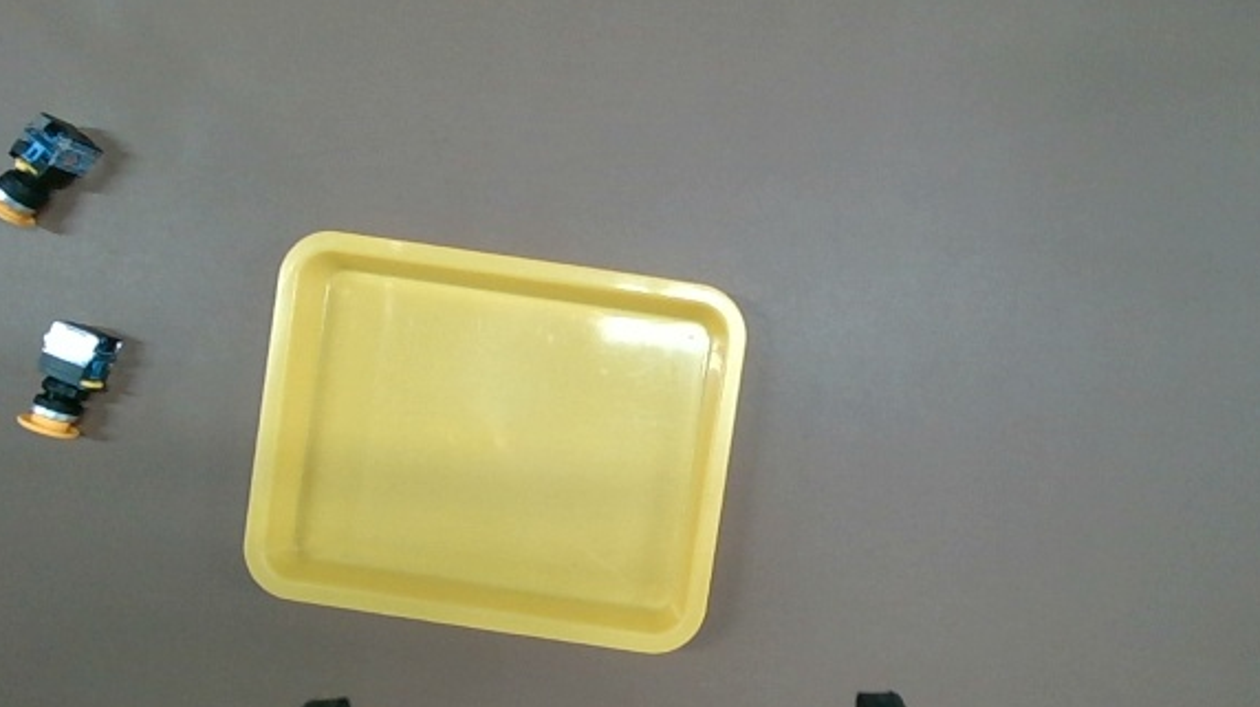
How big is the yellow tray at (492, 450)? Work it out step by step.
True size: about 33.1 cm
Edges: (262, 408), (724, 476)
Size in pixels = sqrt((724 - 262)^2 + (476 - 408)^2) = 467 px
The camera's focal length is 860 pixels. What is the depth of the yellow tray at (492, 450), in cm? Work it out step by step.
Depth = focal length * true size / size in pixels = 860 * 33.1 / 467 = 61.0 cm
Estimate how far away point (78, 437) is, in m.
0.631
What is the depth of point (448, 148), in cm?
62.2
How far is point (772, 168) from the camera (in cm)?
62.1
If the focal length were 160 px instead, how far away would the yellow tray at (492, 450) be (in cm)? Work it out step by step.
Depth = focal length * true size / size in pixels = 160 * 33.1 / 467 = 11.3 cm
